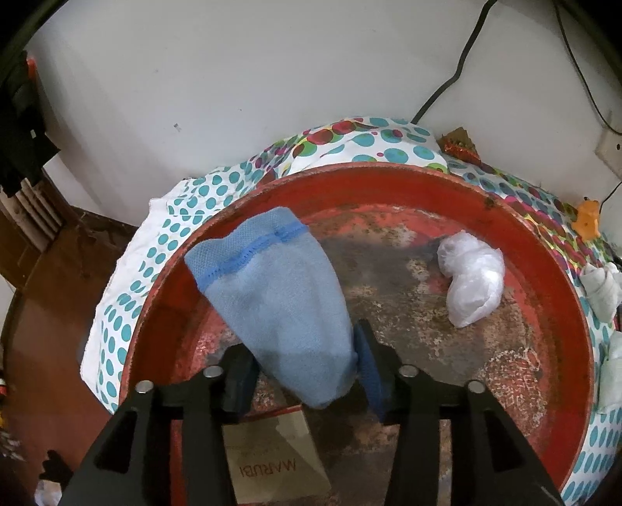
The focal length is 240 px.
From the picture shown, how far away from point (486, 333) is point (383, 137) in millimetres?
208

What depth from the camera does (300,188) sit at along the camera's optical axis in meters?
0.176

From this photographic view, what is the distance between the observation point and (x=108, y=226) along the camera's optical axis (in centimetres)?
106.6

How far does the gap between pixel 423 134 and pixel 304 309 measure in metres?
0.258

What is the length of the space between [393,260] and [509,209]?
0.115 meters

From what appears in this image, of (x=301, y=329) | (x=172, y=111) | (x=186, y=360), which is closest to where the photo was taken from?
(x=301, y=329)

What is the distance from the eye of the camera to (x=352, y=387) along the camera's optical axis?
0.124 m

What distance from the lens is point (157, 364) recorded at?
0.117 m

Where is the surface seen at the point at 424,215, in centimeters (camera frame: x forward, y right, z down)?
(19.0, 10.0, -4.2)

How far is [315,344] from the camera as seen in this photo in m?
0.097

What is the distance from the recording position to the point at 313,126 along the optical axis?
1.034 ft

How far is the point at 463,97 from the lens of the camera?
0.194 meters

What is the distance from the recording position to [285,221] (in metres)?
0.109

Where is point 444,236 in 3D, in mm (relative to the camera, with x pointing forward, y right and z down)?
(178, 113, -23)

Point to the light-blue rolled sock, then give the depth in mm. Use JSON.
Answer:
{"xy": [280, 303], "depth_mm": 98}

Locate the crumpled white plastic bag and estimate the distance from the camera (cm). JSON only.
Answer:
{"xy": [472, 288], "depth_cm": 11.6}

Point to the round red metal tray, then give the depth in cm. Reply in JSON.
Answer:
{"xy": [389, 183], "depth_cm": 18.3}

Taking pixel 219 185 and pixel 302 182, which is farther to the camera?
pixel 219 185

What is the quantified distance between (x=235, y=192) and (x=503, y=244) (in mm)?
400

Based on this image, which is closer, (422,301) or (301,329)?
(301,329)
